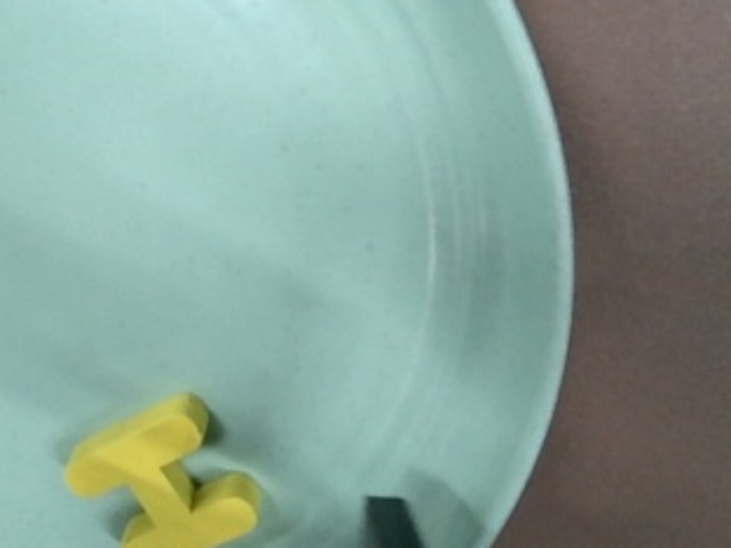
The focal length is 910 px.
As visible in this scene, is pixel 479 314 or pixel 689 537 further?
pixel 689 537

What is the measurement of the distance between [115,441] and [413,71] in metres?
0.092

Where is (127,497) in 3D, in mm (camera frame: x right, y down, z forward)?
(-50, 47, 188)

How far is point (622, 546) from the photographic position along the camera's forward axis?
0.194m

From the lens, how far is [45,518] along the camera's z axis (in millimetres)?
190

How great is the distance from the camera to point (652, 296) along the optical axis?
17.6 centimetres

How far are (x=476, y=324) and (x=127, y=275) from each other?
2.60 inches

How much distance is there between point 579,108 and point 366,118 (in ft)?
0.123

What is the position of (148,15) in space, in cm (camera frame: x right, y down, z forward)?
(-3.8, -4.6, 15.5)

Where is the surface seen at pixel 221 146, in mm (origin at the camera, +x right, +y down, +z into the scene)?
(-26, -23, 163)

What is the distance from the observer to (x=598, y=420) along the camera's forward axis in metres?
0.185

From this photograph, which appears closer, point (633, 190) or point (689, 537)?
point (633, 190)

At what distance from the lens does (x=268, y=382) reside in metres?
0.179

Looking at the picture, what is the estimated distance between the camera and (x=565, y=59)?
0.163m

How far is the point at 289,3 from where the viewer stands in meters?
0.153

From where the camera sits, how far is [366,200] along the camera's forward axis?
0.544 ft

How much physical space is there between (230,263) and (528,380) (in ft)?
0.189

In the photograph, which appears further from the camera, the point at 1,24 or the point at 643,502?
the point at 643,502

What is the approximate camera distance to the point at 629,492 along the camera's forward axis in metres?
0.190

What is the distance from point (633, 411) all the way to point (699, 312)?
22 mm

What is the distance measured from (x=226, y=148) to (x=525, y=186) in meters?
0.053
